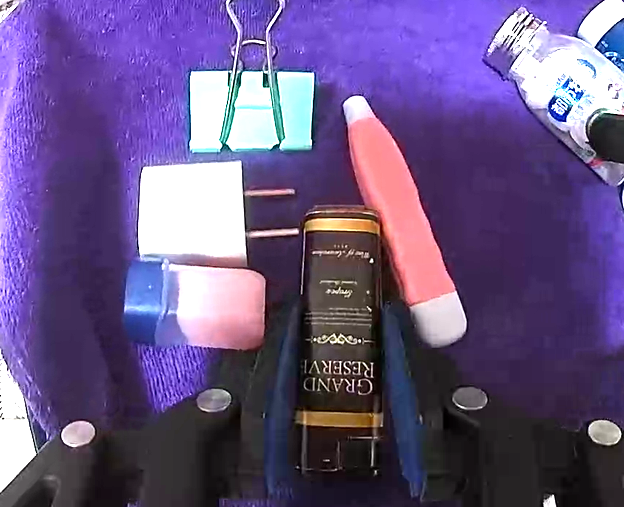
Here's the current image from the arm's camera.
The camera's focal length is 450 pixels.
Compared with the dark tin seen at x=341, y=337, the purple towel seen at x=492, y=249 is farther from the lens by 28 mm.
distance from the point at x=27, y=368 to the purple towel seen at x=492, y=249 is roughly 145 mm
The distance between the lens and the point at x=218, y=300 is 101 mm.
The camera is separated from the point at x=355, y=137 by 144 mm.
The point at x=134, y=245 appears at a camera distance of 133 mm.
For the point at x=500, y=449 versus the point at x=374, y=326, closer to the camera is the point at x=500, y=449.
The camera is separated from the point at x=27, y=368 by 88 mm.
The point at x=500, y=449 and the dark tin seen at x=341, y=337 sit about 59 mm from each other.
